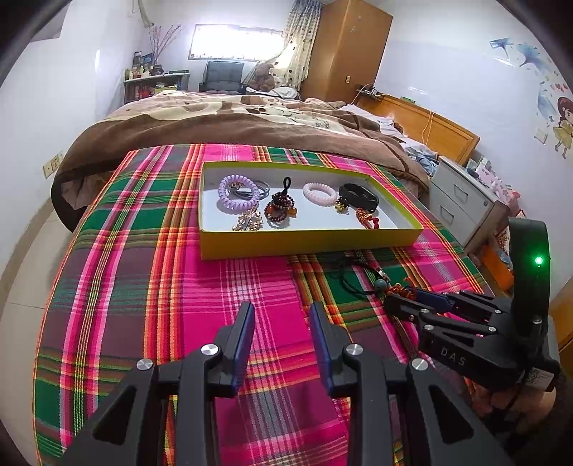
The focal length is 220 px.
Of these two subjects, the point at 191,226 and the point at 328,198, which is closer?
the point at 191,226

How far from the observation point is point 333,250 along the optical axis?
23.1 centimetres

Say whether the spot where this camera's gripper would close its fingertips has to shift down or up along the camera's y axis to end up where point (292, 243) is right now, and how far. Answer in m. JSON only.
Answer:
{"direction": "up", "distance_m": 0.041}

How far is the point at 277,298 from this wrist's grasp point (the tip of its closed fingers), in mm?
49

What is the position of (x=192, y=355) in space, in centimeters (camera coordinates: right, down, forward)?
(-3.5, 4.0, 7.2)

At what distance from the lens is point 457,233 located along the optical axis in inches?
33.30

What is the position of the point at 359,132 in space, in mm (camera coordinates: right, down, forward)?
(470, -733, 1170)

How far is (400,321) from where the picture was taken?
0.604 ft

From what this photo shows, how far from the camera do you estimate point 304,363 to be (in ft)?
0.47

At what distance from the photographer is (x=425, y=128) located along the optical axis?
4.100 feet

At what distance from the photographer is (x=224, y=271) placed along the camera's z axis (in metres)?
0.19

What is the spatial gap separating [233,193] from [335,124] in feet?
3.75

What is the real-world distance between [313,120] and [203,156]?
954mm

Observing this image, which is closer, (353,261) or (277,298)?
(277,298)

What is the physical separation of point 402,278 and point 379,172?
35.0 cm

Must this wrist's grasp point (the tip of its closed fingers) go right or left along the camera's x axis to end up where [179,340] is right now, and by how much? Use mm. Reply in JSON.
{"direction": "left", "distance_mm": 74}

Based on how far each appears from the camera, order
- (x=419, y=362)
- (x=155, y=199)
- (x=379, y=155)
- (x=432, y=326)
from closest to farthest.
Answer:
(x=419, y=362) < (x=432, y=326) < (x=155, y=199) < (x=379, y=155)

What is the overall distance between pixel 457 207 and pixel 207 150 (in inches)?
43.85

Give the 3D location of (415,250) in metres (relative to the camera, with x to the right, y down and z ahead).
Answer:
(0.189, -0.001, 0.276)

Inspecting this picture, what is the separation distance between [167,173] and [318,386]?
0.34m

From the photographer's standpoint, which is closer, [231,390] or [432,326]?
[231,390]

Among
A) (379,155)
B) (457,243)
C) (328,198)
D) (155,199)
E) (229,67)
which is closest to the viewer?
(155,199)

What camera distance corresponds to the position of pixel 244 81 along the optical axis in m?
2.08

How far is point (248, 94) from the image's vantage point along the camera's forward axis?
2.04 meters

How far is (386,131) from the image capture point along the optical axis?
4.420 feet

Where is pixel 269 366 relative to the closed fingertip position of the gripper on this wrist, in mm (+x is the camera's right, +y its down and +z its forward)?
(-10, 45, 6)

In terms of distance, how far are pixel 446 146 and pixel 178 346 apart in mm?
1753
